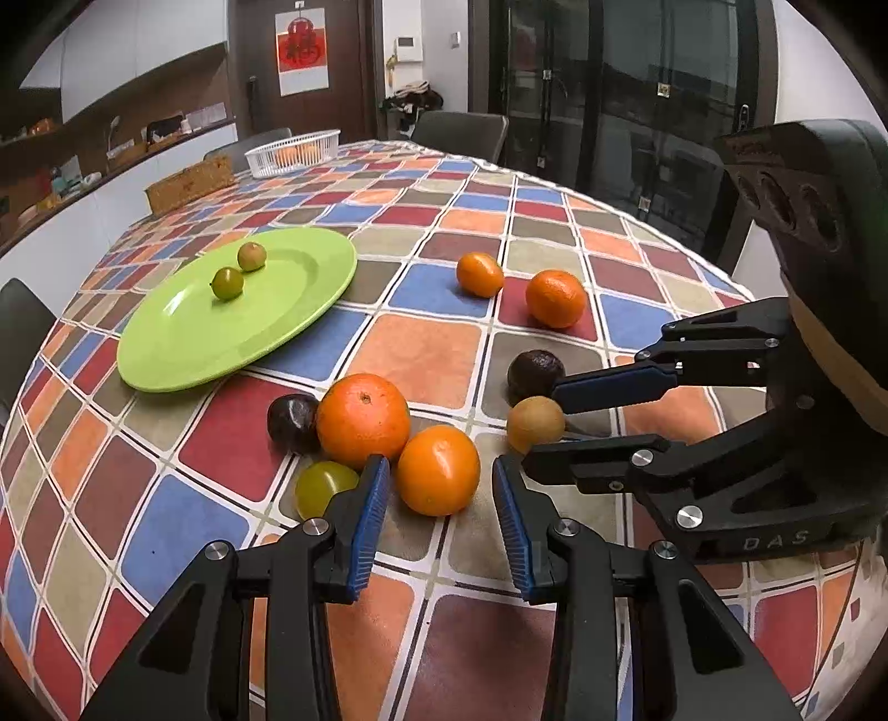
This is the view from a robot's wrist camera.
In reality, the smaller orange at pixel <479, 274> is 3.4cm wide.
Between the large orange at pixel <362, 416> and the smaller orange at pixel <479, 274>, the object deeper in the scene is the smaller orange.
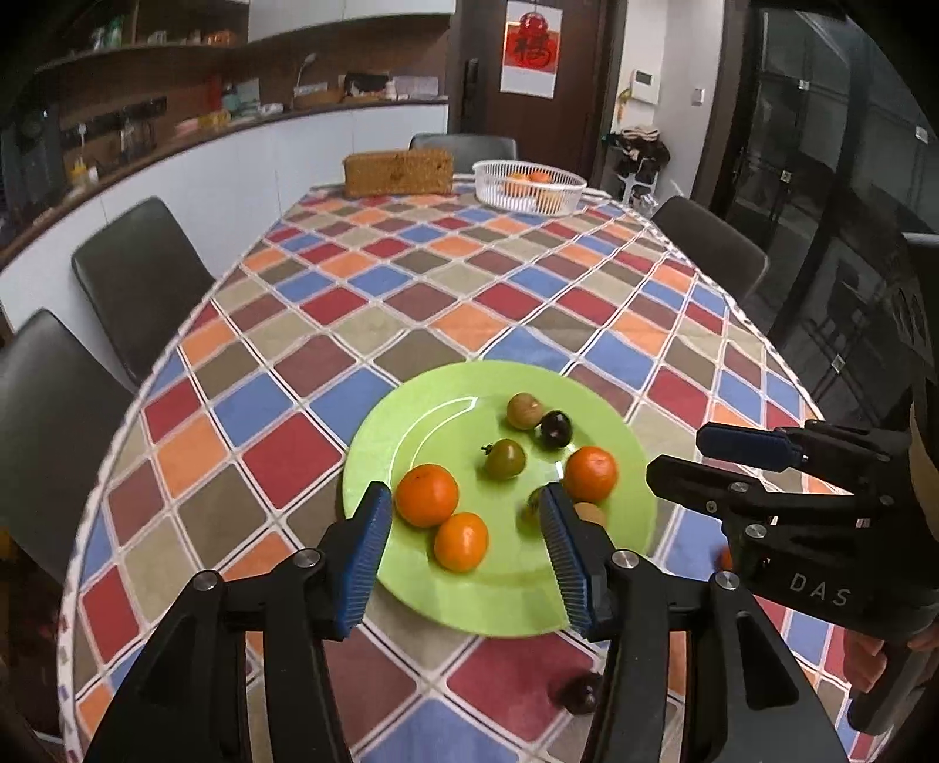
In reality, the orange at pixel <428, 491> is 3.9cm wide.
Between the green plate at pixel <448, 411> and the woven box at pixel <422, 171>, the object deeper in the scene is the woven box.
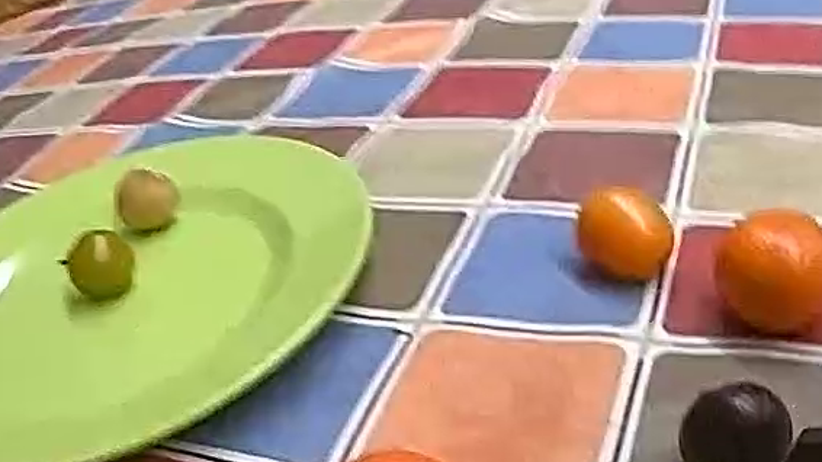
Between the green plate at pixel <0, 377> and the dark fruit at pixel <734, 429>, the object deeper in the scene is the green plate.
